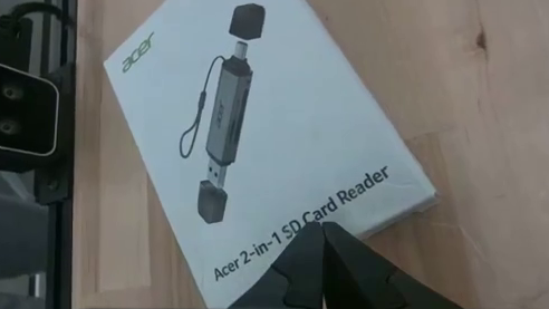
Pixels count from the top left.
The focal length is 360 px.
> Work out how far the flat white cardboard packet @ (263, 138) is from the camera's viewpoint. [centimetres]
11.1
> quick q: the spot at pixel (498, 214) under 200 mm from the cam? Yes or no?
yes
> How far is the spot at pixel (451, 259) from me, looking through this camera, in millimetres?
84
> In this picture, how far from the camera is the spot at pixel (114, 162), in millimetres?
143
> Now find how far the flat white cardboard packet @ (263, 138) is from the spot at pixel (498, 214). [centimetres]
6.5
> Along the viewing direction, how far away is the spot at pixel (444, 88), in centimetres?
9.3
